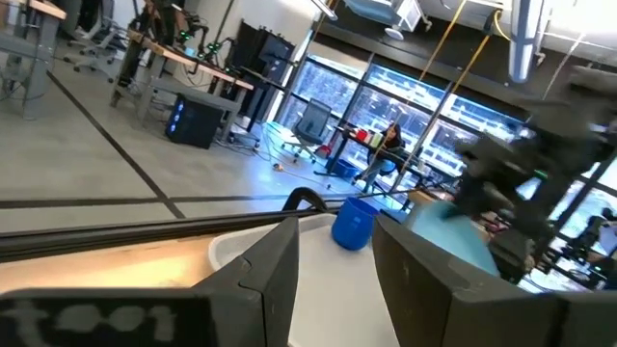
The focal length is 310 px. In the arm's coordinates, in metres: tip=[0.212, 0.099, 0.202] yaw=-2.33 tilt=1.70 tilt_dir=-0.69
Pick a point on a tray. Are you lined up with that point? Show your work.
Tray: pixel (341, 317)
Going straight down, the gripper lands: below the picture
Gap right in the picture ≈ 0.139 m
Gap up in the picture ≈ 0.282 m
Picture right, in the arm's axes = (cos(yaw), sin(yaw)) = (cos(-2.33), sin(-2.33)) = (-0.688, -0.725)
Picture up, in the arm's axes = (-sin(yaw), cos(yaw)) = (0.725, -0.688)
Move = gap right × picture right + gap up × picture up = 0.139 × (-0.688, -0.725) + 0.282 × (0.725, -0.688) = (0.109, -0.295) m
New position = tip + move = (0.212, 0.099) + (0.109, -0.295) = (0.321, -0.196) m
Length of the move = √(0.109² + (-0.295)²) = 0.314 m
Lined up (within 0.02 m)? 0.314 ≥ 0.02, so no
